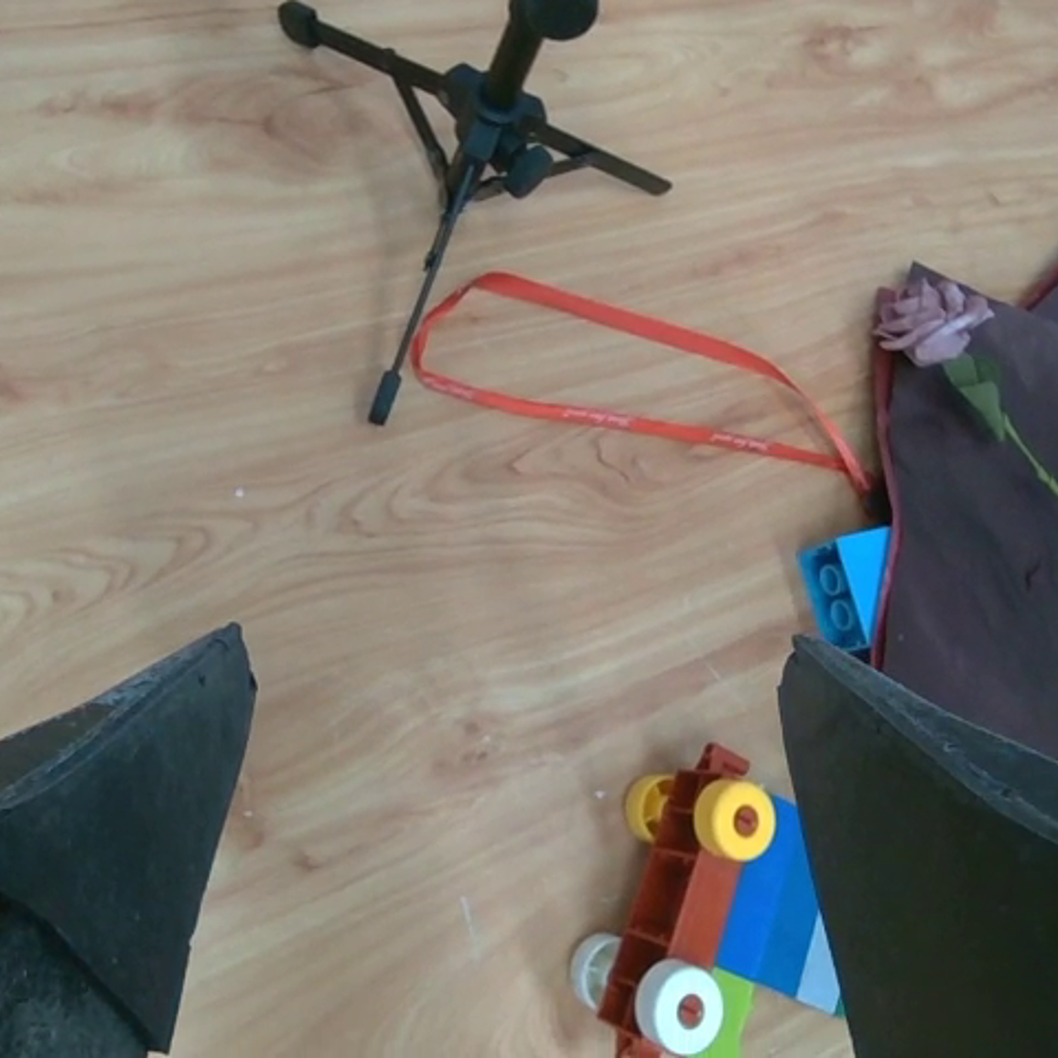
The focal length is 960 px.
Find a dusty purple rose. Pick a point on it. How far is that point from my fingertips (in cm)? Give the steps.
Where the fingertips would meet: at (515, 649), depth ≈ 14.9 cm
Dusty purple rose: at (931, 314), depth ≈ 44.7 cm
Ahead = object depth - fingertip depth = 44.7 - 14.9 = 29.8 cm
Right of the fingertips ≈ 19.3 cm
Down from the fingertips ≈ -12.3 cm
Straight-line distance = sqrt(ahead^2 + right^2 + down^2) = sqrt(29.8^2 + 19.3^2 + (-12.3)^2) = 37.6 cm
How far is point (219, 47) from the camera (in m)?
0.411
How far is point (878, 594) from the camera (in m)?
0.401
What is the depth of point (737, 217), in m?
0.471
